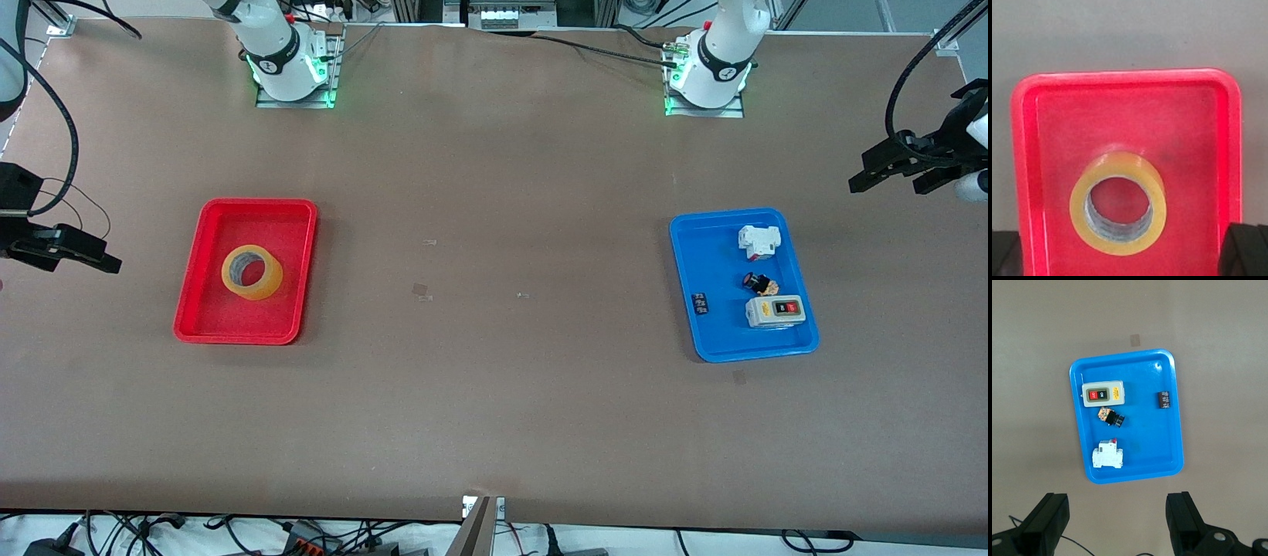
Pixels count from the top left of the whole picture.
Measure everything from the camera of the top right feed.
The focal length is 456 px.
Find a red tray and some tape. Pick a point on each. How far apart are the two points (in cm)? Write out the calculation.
Red tray: pixel (1128, 78), depth: about 52.4 cm
Tape: pixel (1078, 208), depth: about 52.0 cm
Gap across the image: about 16.0 cm
Depth gap = 52.4 - 52.0 = 0.4 cm
Total distance = sqrt(gap across the image^2 + depth gap^2) = sqrt(16.0^2 + 0.4^2) = 16.0 cm
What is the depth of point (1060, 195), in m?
0.563
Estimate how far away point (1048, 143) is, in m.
0.555
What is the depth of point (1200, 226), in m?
0.568
